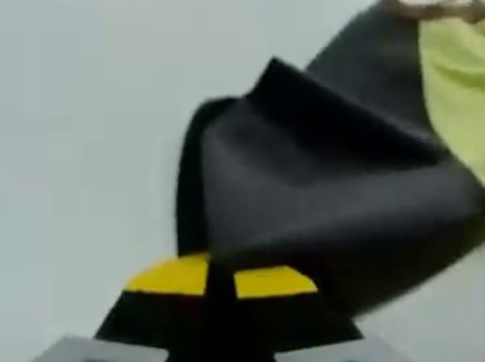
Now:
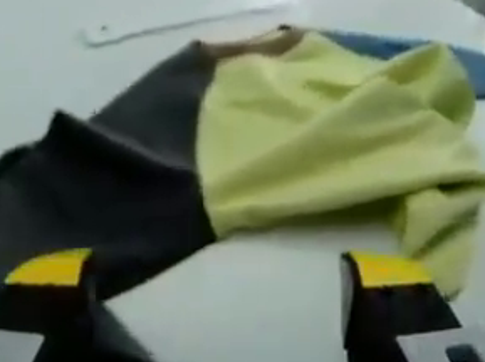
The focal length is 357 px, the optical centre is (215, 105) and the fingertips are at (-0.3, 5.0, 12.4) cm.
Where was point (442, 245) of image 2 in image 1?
out of view
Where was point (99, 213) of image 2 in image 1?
[343, 184]
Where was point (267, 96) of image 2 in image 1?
[482, 69]
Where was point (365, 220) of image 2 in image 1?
out of view
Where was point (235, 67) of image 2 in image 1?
[440, 33]
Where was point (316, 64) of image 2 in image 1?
out of view
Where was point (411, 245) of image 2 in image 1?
out of view
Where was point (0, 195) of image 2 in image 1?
[209, 151]
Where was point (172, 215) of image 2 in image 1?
[431, 192]
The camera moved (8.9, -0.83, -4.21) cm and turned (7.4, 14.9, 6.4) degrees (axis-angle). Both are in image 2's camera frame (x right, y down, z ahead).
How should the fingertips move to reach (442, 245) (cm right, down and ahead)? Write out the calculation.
Same point in image 1: out of view, so can't triangulate
Estimated depth ≈ 17.1 cm
Right of the camera ≈ 13.6 cm
Down from the camera ≈ 8.4 cm
Offset = (right, down, depth) - fingertips = (13.6, 8.4, 17.1) - (-0.3, 5.0, 12.4) = (13.9, 3.4, 4.7) cm
If I closed now, would that point be between the fingertips? no
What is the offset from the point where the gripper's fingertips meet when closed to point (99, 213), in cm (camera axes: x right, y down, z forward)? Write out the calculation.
Same point in image 1: (343, 184)
Lens distortion: too large to triangulate
Estimated depth ≈ 19.0 cm
Right of the camera ≈ -6.6 cm
Down from the camera ≈ 6.2 cm
Offset = (right, down, depth) - fingertips = (-6.6, 6.2, 19.0) - (-0.3, 5.0, 12.4) = (-6.3, 1.2, 6.6) cm
If I closed now, would that point be between the fingertips? no
